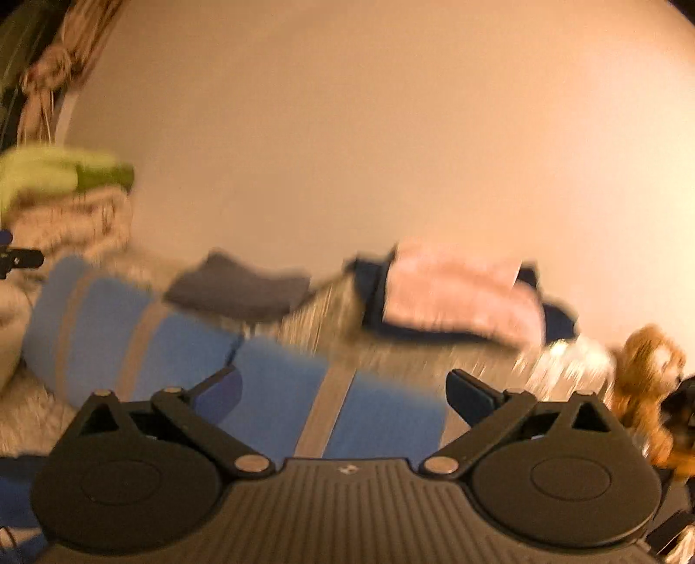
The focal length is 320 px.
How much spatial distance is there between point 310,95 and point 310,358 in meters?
0.615

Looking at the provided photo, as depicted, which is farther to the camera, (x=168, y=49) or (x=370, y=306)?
(x=168, y=49)

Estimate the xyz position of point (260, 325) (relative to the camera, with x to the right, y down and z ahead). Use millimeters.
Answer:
(-163, 58, 590)

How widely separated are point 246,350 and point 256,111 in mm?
599

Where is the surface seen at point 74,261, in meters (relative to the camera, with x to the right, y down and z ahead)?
(-0.647, -0.078, 0.561)

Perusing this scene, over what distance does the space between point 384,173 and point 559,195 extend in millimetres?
431

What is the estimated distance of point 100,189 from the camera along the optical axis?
2.213ft

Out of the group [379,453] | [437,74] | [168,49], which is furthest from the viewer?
[168,49]

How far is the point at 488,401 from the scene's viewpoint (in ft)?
0.306

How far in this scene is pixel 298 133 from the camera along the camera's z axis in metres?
0.710

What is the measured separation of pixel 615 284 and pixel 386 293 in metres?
0.644

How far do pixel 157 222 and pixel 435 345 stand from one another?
31.92 inches

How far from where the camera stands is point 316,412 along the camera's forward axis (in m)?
0.469

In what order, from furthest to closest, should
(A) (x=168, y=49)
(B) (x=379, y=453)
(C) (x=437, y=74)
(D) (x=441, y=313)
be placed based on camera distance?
(A) (x=168, y=49) > (C) (x=437, y=74) > (D) (x=441, y=313) > (B) (x=379, y=453)

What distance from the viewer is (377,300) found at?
1.725 feet

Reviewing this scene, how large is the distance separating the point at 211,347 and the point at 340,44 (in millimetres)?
766

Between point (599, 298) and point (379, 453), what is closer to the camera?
point (379, 453)

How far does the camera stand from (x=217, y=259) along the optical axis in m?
0.758

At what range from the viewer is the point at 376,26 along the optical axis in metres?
0.607

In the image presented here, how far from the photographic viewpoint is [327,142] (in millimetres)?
703

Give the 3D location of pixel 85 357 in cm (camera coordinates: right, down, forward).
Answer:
(-52.0, 12.5, 47.7)

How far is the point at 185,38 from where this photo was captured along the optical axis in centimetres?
68.2

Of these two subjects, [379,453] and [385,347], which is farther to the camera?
[385,347]
